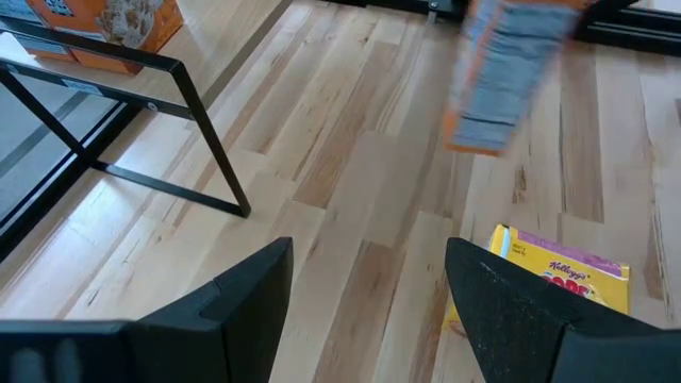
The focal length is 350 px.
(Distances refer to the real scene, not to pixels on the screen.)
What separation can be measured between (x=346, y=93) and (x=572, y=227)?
298 millimetres

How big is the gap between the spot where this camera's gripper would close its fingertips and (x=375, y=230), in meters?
0.233

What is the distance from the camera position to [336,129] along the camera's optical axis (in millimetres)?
414

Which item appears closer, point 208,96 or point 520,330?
point 520,330

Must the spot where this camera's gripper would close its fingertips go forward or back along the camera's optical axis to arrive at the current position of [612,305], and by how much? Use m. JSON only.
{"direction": "forward", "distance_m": 0.067}

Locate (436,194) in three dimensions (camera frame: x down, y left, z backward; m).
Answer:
(-0.001, -0.099, -0.362)

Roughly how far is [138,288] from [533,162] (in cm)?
42.3

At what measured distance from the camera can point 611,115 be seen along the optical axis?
0.418 meters

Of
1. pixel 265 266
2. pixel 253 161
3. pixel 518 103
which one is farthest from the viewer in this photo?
pixel 253 161

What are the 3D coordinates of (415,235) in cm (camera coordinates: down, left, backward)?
(4.0, -7.1, -33.7)

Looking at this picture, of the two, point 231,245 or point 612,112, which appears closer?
point 231,245

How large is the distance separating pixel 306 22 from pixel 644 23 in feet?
1.599

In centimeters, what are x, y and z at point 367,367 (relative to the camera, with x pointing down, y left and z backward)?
(13.9, -2.0, -27.5)

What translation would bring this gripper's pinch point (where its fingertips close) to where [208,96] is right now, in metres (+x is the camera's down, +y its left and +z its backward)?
(-0.087, 0.103, -0.128)

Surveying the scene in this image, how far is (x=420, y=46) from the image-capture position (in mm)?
498

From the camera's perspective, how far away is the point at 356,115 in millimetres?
426

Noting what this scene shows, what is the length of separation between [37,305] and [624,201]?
22.60 inches

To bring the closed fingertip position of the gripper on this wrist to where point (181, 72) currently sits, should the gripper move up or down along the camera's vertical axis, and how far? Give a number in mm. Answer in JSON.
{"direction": "up", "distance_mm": 92}

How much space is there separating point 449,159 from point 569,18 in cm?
22.2

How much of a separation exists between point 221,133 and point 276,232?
0.505ft

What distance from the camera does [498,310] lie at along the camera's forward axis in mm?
77

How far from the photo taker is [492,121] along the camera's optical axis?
22.4 centimetres

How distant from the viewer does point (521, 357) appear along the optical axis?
0.069 metres

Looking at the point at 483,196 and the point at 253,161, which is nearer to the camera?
the point at 483,196

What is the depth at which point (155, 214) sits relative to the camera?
0.354 metres

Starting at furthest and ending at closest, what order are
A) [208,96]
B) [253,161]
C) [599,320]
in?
1. [253,161]
2. [208,96]
3. [599,320]

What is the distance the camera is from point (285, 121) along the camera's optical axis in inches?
16.62
